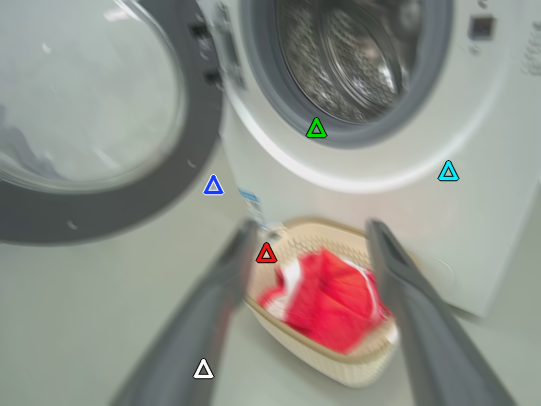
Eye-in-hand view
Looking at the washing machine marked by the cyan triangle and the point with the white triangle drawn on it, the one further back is the washing machine marked by the cyan triangle.
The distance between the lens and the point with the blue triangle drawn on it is 1165 mm.
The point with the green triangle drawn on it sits 491 mm from the camera.
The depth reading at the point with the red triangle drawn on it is 554 mm.
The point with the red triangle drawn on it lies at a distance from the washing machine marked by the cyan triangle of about 352 mm.
